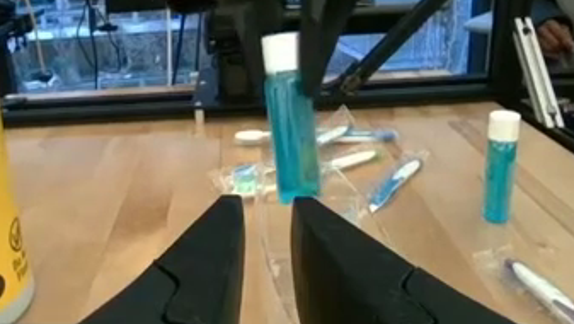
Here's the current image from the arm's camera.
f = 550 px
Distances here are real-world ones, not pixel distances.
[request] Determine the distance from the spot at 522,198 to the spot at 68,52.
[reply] The distance is about 3.095 metres.
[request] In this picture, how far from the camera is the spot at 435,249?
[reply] Roughly 0.454 metres from the viewpoint.
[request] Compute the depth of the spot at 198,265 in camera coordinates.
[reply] I'd estimate 0.075 metres.
